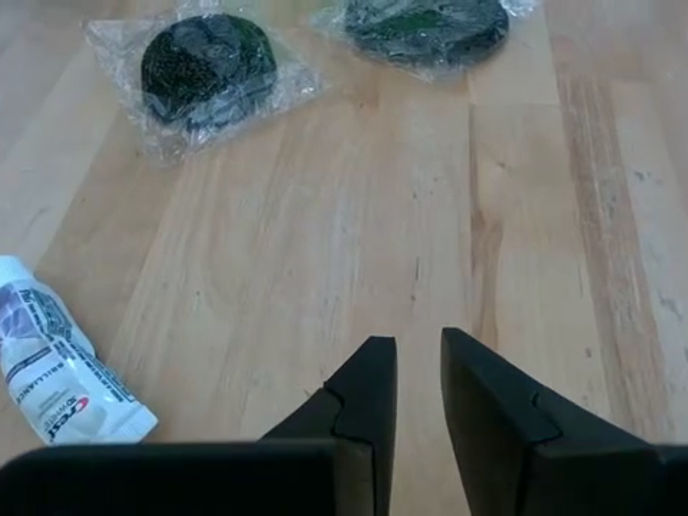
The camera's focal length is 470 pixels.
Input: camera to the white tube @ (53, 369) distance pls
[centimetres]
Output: It's about 16.5 centimetres away.
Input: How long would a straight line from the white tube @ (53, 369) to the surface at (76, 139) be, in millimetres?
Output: About 137 millimetres, straight-line.
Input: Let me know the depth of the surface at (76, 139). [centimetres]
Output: Close to 25.0 centimetres.
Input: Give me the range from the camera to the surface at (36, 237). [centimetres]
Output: The camera is 21.9 centimetres from the surface at (36, 237).
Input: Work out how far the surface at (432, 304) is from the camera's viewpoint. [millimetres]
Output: Approximately 185 millimetres.
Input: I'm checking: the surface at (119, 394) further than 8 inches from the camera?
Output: Nope.
